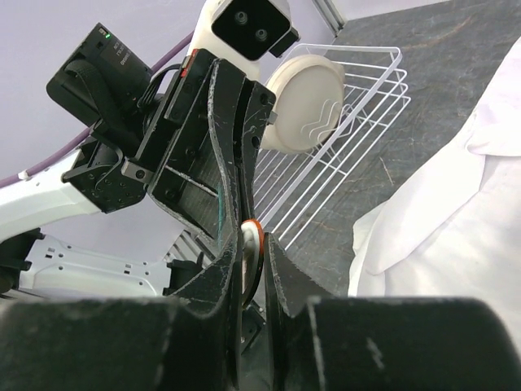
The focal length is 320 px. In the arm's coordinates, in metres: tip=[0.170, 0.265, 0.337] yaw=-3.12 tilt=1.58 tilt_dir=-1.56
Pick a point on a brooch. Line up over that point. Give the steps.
Brooch: pixel (250, 244)
Spot straight below the gripper: (450, 368)
Gap right in the image ~ -0.002 m
Gap up in the image ~ -0.001 m
Image right, in the arm's axes = (cos(yaw), sin(yaw)) = (cos(-3.12), sin(-3.12)) = (-1.000, -0.022)
Image up, in the arm's axes = (-sin(yaw), cos(yaw)) = (0.022, -1.000)
Move = gap right * image right + gap up * image up = -0.002 * (-1.000, -0.022) + (-0.001) * (0.022, -1.000) = (0.002, 0.001) m
Goal = tip + move = (0.170, 0.265) + (0.002, 0.001) = (0.172, 0.266) m
Distance to move = sqrt(0.002**2 + 0.001**2) = 0.002 m
Lined up before the move (within 0.02 m)? 0.002 < 0.02, so yes
